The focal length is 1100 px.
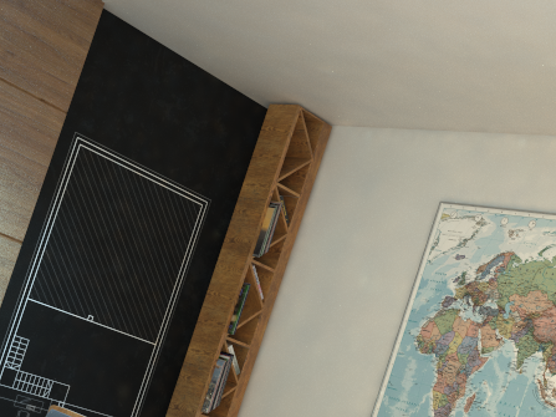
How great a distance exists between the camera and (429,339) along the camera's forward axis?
7.46m

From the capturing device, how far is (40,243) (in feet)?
24.9

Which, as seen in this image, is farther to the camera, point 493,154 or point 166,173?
point 166,173

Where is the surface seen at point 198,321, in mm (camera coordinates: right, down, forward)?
(-610, 866, 8402)

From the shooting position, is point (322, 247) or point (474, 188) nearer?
point (474, 188)

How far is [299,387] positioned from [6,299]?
2.23m

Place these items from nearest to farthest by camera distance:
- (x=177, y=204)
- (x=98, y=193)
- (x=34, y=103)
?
(x=34, y=103), (x=98, y=193), (x=177, y=204)

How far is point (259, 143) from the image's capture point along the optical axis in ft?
28.4

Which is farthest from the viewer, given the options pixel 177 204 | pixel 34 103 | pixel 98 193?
pixel 177 204

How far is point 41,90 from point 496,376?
3.51m

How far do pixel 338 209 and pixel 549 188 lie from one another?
5.73ft

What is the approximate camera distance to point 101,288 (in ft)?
26.2

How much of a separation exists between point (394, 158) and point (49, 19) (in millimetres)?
2683

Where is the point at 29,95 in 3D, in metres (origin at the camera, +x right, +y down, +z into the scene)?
(-1.65, -0.75, 7.32)

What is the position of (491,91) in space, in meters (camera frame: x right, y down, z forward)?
(1.31, -0.71, 6.99)

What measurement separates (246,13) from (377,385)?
8.72 feet

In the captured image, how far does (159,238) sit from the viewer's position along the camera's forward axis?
8308mm

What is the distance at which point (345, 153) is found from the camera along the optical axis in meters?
8.64

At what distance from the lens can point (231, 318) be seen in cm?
823

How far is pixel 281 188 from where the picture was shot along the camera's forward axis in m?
8.51

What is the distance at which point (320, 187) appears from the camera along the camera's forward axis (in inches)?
342

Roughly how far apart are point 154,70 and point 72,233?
1351 mm

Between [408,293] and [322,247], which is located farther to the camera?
[322,247]
